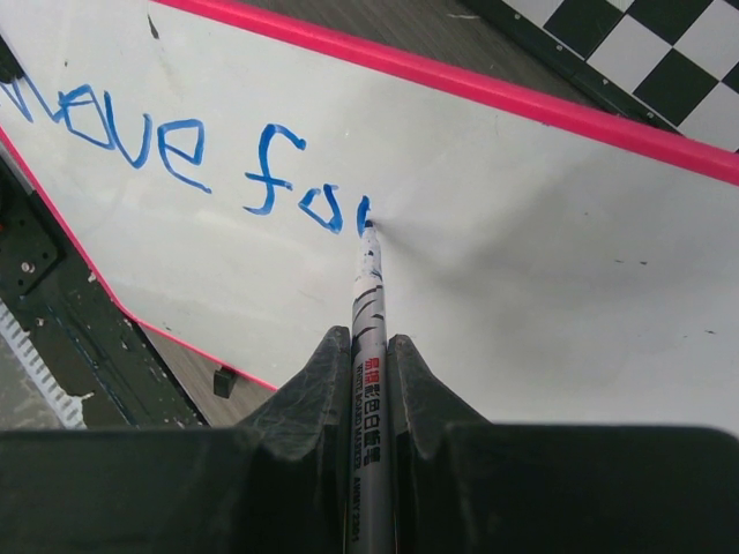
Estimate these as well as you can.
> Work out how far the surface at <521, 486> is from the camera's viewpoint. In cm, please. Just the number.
3.2
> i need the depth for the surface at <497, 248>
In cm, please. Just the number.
16.5
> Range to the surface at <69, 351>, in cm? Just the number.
47.5
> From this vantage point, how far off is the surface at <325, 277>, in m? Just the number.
0.229
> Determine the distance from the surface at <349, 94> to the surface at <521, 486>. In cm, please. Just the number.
13.6
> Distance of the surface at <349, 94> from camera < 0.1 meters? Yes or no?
No.
